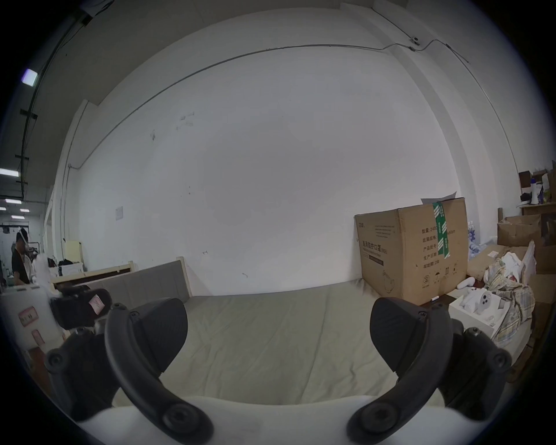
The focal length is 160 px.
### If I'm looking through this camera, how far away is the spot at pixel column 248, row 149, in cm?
129.1 centimeters.

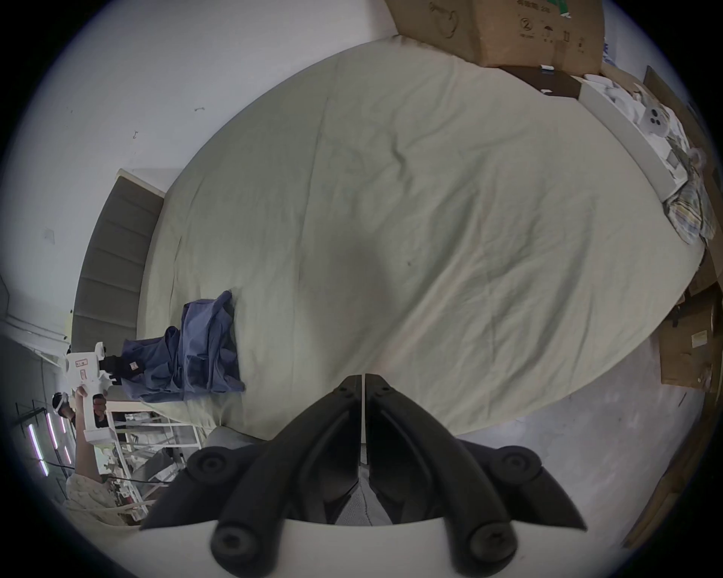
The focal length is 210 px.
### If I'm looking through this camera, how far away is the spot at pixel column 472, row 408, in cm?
16.5 centimeters.

